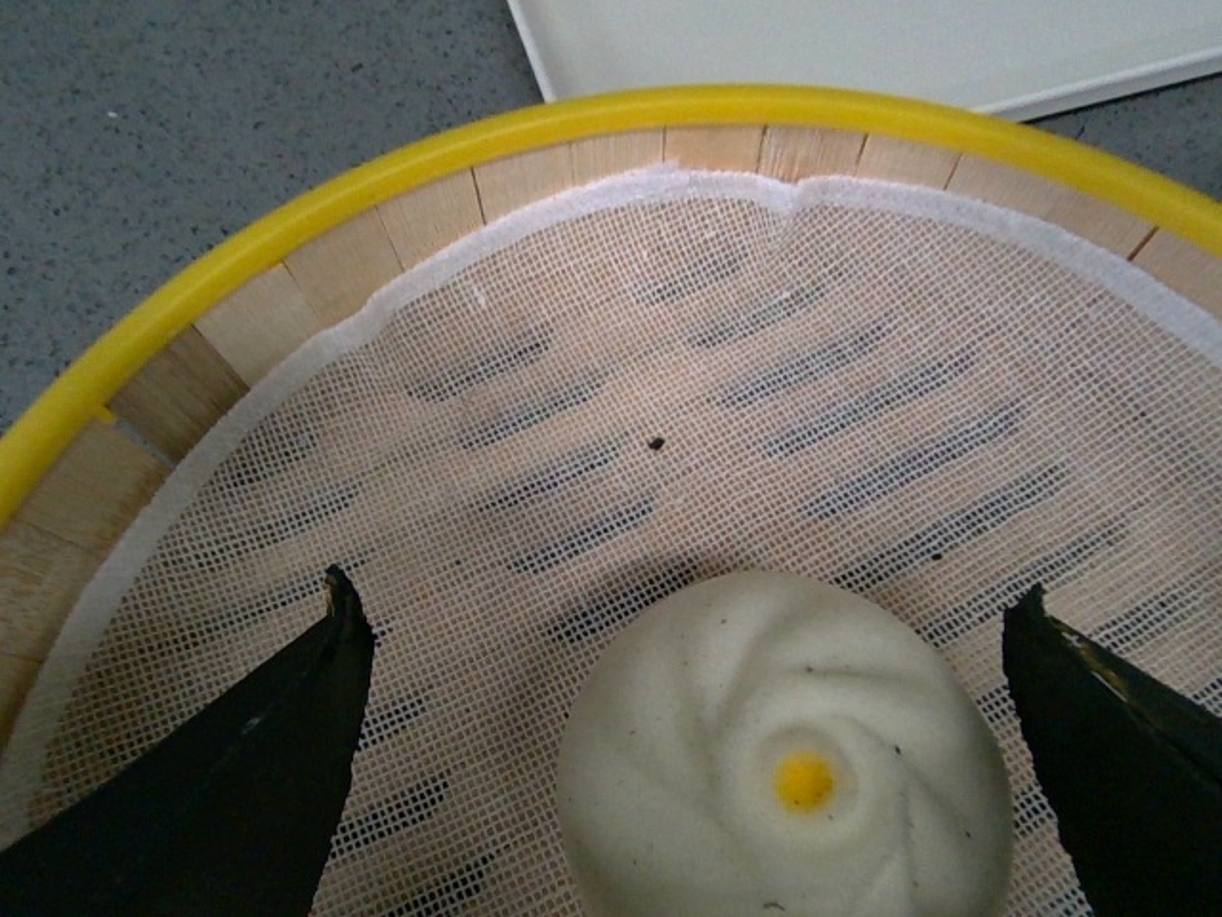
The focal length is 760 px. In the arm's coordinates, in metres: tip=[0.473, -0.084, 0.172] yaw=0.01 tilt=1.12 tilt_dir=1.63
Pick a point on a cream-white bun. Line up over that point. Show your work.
Cream-white bun: pixel (783, 772)
Spot straight below the gripper: (676, 630)
Gap right in the image ≈ 0.011 m
Gap up in the image ≈ -0.021 m
Image right, in the arm's axes = (cos(yaw), sin(yaw)) = (cos(0.01), sin(0.01)) = (1.000, 0.010)
Image up, in the arm's axes = (-sin(yaw), cos(yaw)) = (-0.010, 1.000)
Move = gap right × image right + gap up × image up = 0.011 × (1.000, 0.010) + (-0.021) × (-0.010, 1.000) = (0.011, -0.021) m
Target = tip + move = (0.473, -0.084) + (0.011, -0.021) = (0.484, -0.105) m
Length of the move = √(0.011² + (-0.021)²) = 0.024 m
Lined up before moving (within 0.02 m)? 0.024 ≥ 0.02, so no
